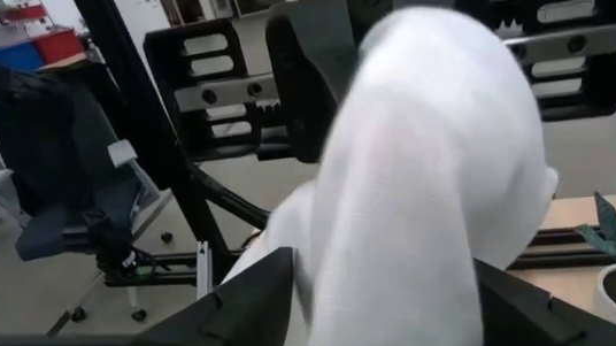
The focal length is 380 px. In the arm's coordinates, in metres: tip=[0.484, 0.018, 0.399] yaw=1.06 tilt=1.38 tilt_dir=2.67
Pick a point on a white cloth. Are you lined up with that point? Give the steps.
White cloth: pixel (425, 198)
Spot straight below the gripper: (369, 263)
Gap right in the image ~ 0.015 m
Gap up in the image ~ -0.016 m (as if seen from straight overhead; perspective puts the point's pixel above the landing spot)
Image right, in the arm's axes = (cos(yaw), sin(yaw)) = (cos(1.06), sin(1.06)) = (0.489, 0.872)
Image up, in the arm's axes = (-sin(yaw), cos(yaw)) = (-0.872, 0.489)
Move = gap right * image right + gap up * image up = 0.015 * (0.489, 0.872) + (-0.016) * (-0.872, 0.489) = (0.021, 0.005) m
Target = tip + move = (0.484, 0.018) + (0.021, 0.005) = (0.505, 0.023) m
Distance to move = sqrt(0.021**2 + 0.005**2) = 0.022 m
Lined up (within 0.02 m)? 0.022 >= 0.02, so no
